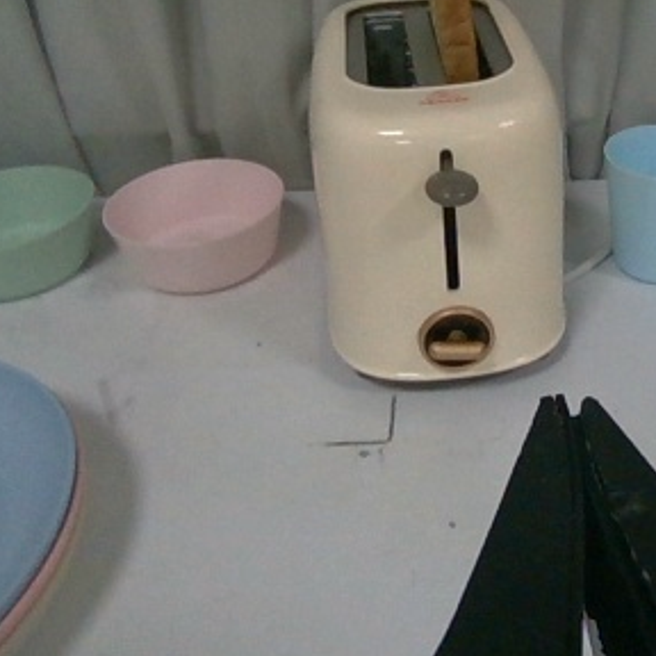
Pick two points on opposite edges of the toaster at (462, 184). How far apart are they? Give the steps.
Actual span ≈ 12.4 cm
Edge pixels: (317, 195), (562, 178)
Span in the image = √((562 − 317)² + (195 − 178)²) = 246 px
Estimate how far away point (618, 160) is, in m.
0.588
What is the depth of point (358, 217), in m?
0.444
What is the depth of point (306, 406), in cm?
48.7
